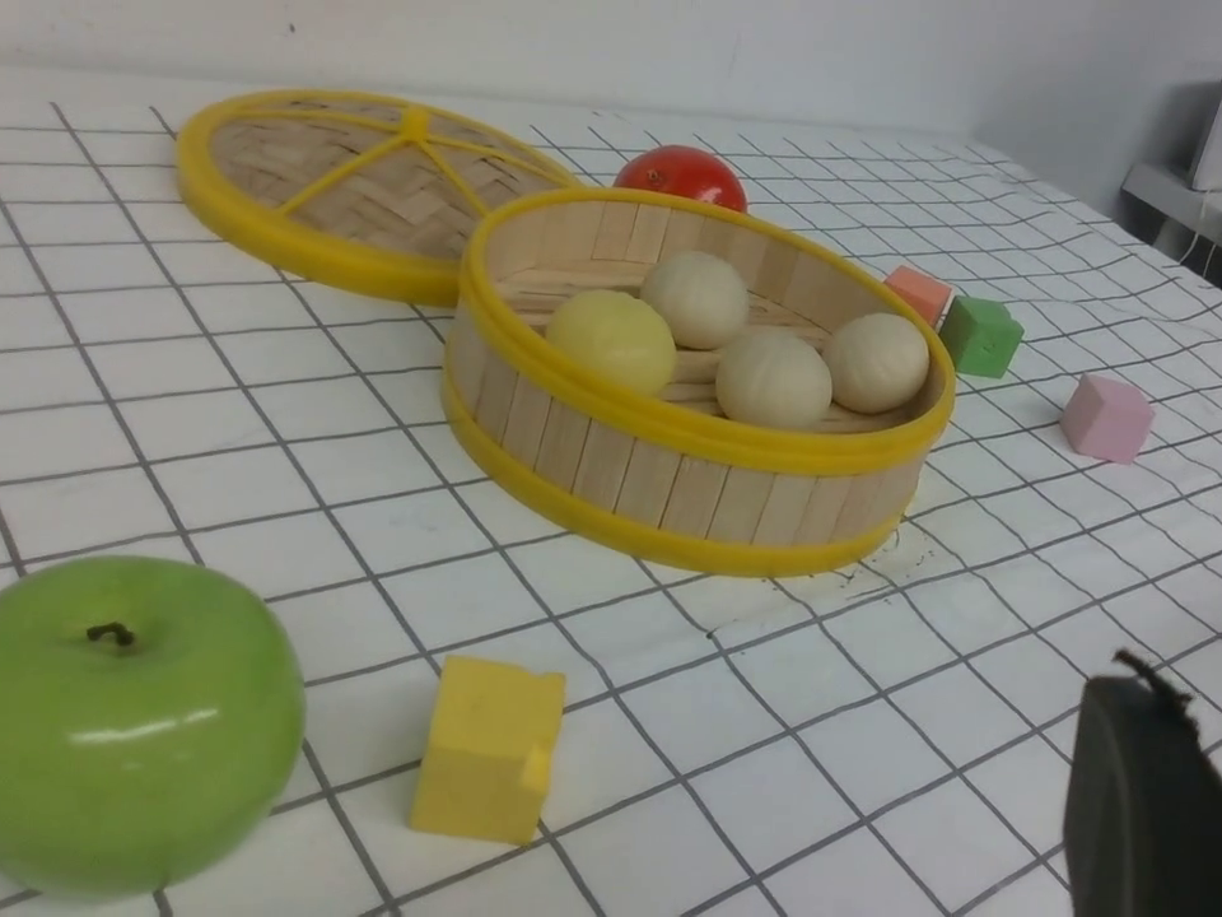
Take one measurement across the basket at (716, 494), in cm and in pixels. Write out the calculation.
Physical size ≈ 19.5 cm
Edge pixels: (458, 308), (922, 462)
Size in the image = √((922 - 458)² + (462 - 308)²) = 489 px
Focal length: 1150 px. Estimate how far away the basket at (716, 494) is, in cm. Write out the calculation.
Depth = focal length × physical size / size in the image = 1150 × 19.5 / 489 = 45.9 cm
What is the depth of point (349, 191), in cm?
56.2
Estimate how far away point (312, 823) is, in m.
0.306
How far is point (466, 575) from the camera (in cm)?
40.3
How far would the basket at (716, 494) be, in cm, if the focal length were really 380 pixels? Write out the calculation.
Depth = focal length × physical size / size in the image = 380 × 19.5 / 489 = 15.2 cm
